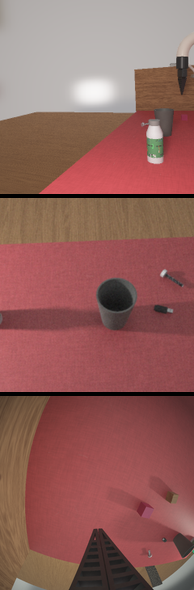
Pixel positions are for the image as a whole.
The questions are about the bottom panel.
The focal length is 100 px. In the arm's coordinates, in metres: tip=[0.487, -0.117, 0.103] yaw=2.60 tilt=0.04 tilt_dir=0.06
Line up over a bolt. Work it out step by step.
Bolt: pixel (149, 554)
Where the gripper would land: (93, 494)
Offset right in the image ≈ 0.233 m
Offset up in the image ≈ -0.265 m
Image right, in the arm's axes = (cos(yaw), sin(yaw)) = (cos(2.60), sin(2.60)) = (-0.857, 0.516)
Image up, in the arm's axes = (-sin(yaw), cos(yaw)) = (-0.516, -0.857)
Move = offset right × image right + offset up × image up = 0.233 × (-0.857, 0.516) + (-0.265) × (-0.516, -0.857) = (-0.063, 0.347) m
Goal = tip + move = (0.487, -0.117) + (-0.063, 0.347) = (0.424, 0.230) m
Distance to move = √((-0.063)² + 0.347²) = 0.353 m
Lined up to begin with (within 0.02 m)? 0.353 ≥ 0.02, so no
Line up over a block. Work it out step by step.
Block: pixel (145, 510)
Where the gripper would land: (93, 494)
Offset right in the image ≈ 0.122 m
Offset up in the image ≈ -0.032 m
Image right, in the arm's axes = (cos(yaw), sin(yaw)) = (cos(2.60), sin(2.60)) = (-0.857, 0.516)
Image up, in the arm's axes = (-sin(yaw), cos(yaw)) = (-0.516, -0.857)
Move = offset right × image right + offset up × image up = 0.122 × (-0.857, 0.516) + (-0.032) × (-0.516, -0.857) = (-0.088, 0.090) m
Goal = tip + move = (0.487, -0.117) + (-0.088, 0.090) = (0.399, -0.027) m
Distance to move = √((-0.088)² + 0.090²) = 0.126 m
Lined up to begin with (within 0.02 m)? 0.126 ≥ 0.02, so no
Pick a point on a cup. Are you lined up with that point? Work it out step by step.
Cup: pixel (183, 545)
Where the gripper would land: (93, 494)
Offset right in the image ≈ 0.361 m
Offset up in the image ≈ -0.196 m
Image right, in the arm's axes = (cos(yaw), sin(yaw)) = (cos(2.60), sin(2.60)) = (-0.857, 0.516)
Image up, in the arm's axes = (-sin(yaw), cos(yaw)) = (-0.516, -0.857)
Move = offset right × image right + offset up × image up = 0.361 × (-0.857, 0.516) + (-0.196) × (-0.516, -0.857) = (-0.208, 0.354) m
Goal = tip + move = (0.487, -0.117) + (-0.208, 0.354) = (0.279, 0.237) m
Distance to move = √((-0.208)² + 0.354²) = 0.411 m
Lined up (within 0.02 m)? 0.411 ≥ 0.02, so no
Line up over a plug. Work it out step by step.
Plug: pixel (164, 539)
Where the gripper would land: (93, 494)
Offset right in the image ≈ 0.278 m
Offset up in the image ≈ -0.190 m
Image right, in the arm's axes = (cos(yaw), sin(yaw)) = (cos(2.60), sin(2.60)) = (-0.857, 0.516)
Image up, in the arm's axes = (-sin(yaw), cos(yaw)) = (-0.516, -0.857)
Move = offset right × image right + offset up × image up = 0.278 × (-0.857, 0.516) + (-0.190) × (-0.516, -0.857) = (-0.140, 0.306) m
Goal = tip + move = (0.487, -0.117) + (-0.140, 0.306) = (0.347, 0.189) m
Distance to move = √((-0.140)² + 0.306²) = 0.337 m
Lined up to begin with (within 0.02 m)? 0.337 ≥ 0.02, so no
